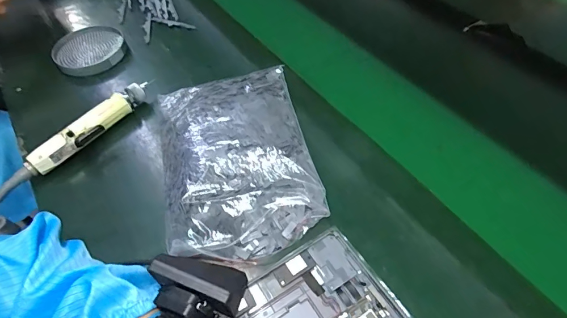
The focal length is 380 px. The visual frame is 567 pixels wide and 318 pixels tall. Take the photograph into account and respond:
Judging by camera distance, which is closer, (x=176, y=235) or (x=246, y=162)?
(x=176, y=235)

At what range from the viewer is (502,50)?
655 mm

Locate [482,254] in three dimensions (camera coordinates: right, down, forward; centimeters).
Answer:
(20.4, 9.9, 39.4)

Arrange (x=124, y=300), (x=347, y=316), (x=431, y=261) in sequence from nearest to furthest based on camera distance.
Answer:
(x=124, y=300), (x=347, y=316), (x=431, y=261)

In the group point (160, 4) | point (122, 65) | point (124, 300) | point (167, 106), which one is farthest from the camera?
point (160, 4)

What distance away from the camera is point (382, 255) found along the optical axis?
1.332ft

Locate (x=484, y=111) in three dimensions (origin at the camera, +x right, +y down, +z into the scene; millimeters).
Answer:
(380, -89, 723)

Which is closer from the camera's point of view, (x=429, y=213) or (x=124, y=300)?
(x=124, y=300)

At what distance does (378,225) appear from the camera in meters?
0.425

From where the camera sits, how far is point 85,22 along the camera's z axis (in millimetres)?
722

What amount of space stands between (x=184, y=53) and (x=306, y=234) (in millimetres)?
414

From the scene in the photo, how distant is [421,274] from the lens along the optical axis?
394 mm

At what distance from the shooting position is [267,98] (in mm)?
517

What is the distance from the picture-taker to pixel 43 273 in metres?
0.286

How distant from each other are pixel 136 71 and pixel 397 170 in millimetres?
450

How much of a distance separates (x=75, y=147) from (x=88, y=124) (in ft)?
0.112

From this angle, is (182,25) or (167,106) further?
(182,25)

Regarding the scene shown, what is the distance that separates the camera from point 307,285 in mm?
363

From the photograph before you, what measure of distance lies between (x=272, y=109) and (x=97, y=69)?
328 mm

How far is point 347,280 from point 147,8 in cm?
64.2

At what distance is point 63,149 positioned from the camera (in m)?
0.489

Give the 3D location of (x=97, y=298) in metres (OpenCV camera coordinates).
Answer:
(-0.129, 0.097, 0.265)

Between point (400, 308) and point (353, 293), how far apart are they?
1.69 inches
